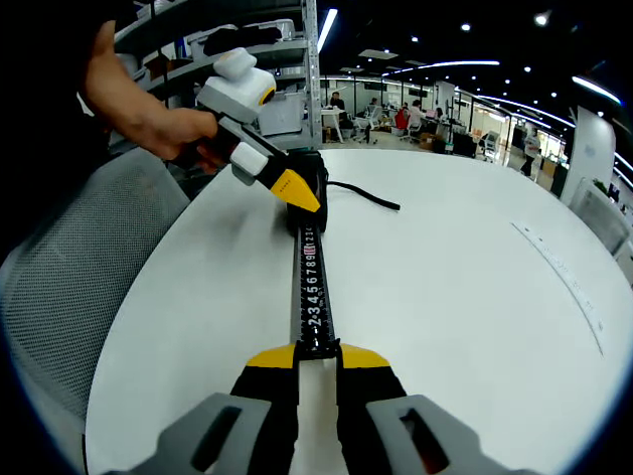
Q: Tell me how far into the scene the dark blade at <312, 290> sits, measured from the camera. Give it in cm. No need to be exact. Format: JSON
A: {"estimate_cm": 15}
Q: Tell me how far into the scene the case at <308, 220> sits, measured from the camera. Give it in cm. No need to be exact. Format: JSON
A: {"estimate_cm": 23}
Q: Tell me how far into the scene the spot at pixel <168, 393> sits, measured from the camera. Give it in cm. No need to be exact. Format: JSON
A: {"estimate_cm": 10}
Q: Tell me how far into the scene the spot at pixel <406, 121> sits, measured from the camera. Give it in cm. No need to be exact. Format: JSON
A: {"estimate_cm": 420}
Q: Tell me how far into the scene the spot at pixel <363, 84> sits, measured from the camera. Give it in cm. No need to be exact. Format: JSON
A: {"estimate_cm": 477}
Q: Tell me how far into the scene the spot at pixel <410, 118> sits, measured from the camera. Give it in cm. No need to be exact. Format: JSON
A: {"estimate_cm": 405}
